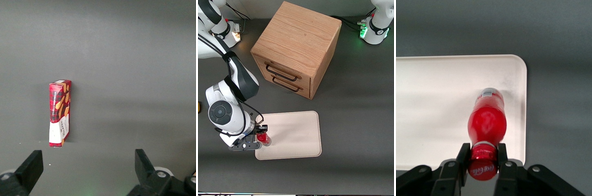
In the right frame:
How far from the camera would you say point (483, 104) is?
20.9 centimetres
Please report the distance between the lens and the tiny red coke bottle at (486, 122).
17.8 centimetres
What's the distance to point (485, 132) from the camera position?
16.9 centimetres
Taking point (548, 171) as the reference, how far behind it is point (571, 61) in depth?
23.5 centimetres
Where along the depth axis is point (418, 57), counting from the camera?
34.3 centimetres
